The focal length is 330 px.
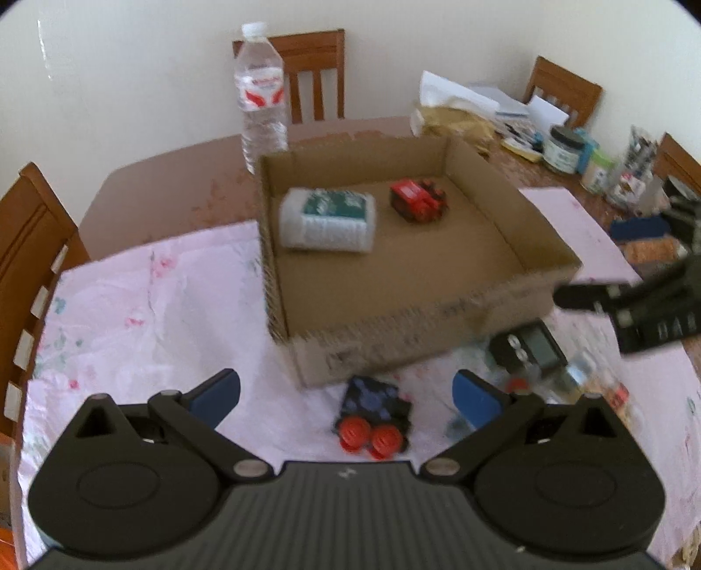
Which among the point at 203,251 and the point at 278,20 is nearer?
the point at 203,251

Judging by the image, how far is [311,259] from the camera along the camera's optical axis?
11.82 inches

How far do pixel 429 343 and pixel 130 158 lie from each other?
4.402 feet

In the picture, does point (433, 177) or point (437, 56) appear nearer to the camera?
point (433, 177)

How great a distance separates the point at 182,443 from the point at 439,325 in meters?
0.181

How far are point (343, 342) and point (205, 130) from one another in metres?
1.207

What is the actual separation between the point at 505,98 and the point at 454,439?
4.463 feet

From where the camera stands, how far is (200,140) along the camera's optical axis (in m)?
1.073

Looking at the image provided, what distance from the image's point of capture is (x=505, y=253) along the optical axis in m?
0.313

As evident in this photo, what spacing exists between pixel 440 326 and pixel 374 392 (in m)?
0.063

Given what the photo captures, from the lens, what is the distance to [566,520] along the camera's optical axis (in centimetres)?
3.7

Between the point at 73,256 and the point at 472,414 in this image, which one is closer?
the point at 472,414

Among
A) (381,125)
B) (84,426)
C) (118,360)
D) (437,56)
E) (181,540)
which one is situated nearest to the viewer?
(181,540)

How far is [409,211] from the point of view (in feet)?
1.094

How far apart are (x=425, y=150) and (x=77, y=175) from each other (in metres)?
1.398

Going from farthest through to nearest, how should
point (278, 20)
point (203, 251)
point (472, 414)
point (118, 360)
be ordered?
point (278, 20)
point (203, 251)
point (118, 360)
point (472, 414)

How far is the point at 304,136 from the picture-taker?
0.522 meters

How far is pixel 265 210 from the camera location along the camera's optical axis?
0.285 meters

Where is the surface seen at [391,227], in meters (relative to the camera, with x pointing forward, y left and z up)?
(0.337, -0.047, 0.070)

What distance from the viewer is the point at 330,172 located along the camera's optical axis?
372 mm

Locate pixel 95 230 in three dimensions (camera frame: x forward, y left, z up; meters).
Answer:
(0.378, 0.378, 0.096)

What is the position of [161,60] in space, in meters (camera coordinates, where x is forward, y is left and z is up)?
(0.781, 0.651, 0.822)

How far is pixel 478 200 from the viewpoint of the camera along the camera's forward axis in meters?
0.359
